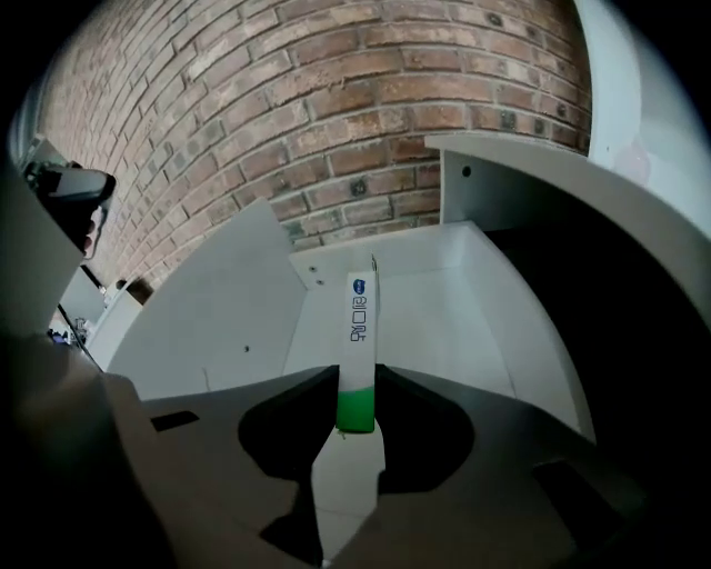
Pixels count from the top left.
how far away is the open white drawer at [456, 323] from pixel [262, 230]
0.305 m

Checking: how far is the open white drawer at [456, 323] from my camera right now?
0.208 m

What's the z-distance of pixel [362, 378] from the camera?
0.096 m

How far is pixel [362, 378] to pixel [348, 315]?
0.042 m

How far does pixel [476, 161] lie from the point of view of this shot?
0.168 m

Give the 3D distance separating pixel [254, 293] and pixel [358, 406].
0.177 m

Does pixel [358, 406] appear closer to the camera than pixel [348, 315] in this picture? Write 1 for yes and 0 for no.
1

